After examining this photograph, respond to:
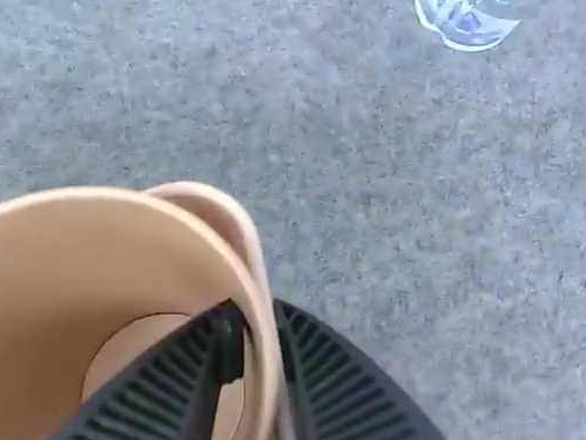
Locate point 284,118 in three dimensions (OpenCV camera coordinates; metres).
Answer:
(-0.005, -0.053, 0.277)

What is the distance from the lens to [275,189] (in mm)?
268

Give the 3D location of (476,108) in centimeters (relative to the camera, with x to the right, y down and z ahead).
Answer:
(10.1, -6.1, 29.4)

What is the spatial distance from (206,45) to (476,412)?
0.232m

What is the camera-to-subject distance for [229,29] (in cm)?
28.3

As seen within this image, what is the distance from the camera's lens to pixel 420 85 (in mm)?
292

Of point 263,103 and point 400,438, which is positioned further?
point 263,103

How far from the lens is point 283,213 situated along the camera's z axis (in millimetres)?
266

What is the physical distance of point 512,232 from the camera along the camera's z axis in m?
0.283

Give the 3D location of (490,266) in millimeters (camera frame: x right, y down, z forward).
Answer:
(103, 24, 277)

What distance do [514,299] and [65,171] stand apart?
23.6 centimetres

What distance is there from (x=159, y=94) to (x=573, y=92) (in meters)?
0.231

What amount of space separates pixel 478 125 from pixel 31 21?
0.242 m

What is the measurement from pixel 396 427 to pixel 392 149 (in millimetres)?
208

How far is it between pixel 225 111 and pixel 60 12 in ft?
0.326

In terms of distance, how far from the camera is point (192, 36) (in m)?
0.279

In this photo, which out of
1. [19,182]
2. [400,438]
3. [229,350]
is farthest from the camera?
[19,182]

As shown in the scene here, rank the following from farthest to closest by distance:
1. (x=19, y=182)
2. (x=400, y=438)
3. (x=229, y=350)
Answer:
(x=19, y=182), (x=229, y=350), (x=400, y=438)

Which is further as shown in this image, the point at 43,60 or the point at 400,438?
the point at 43,60

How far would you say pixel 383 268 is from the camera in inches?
10.55

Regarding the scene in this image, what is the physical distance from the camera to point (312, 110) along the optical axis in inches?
11.03

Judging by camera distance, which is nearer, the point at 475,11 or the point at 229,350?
the point at 229,350

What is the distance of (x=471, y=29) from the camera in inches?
11.46
